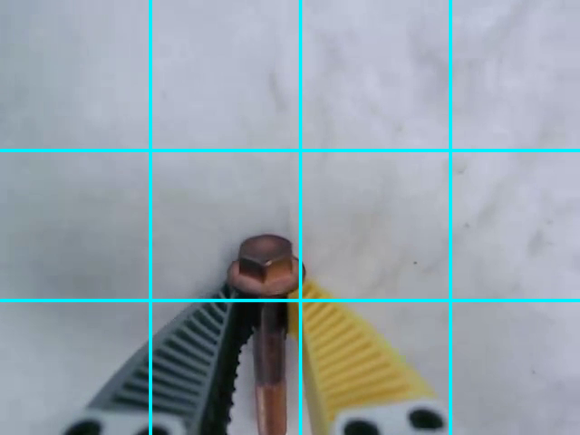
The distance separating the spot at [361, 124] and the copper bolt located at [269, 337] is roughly 6.4 cm.
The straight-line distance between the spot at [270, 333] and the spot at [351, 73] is 7.3 cm.
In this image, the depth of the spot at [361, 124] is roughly 10.7 cm.
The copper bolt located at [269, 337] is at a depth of 11.7 cm.
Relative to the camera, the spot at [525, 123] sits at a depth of 10.7 cm.
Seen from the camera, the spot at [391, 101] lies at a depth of 10.5 cm.
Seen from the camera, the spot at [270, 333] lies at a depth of 11.6 cm.
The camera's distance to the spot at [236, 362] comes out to 10.1 cm.
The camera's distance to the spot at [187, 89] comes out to 10.3 cm.
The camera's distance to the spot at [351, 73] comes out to 10.2 cm.
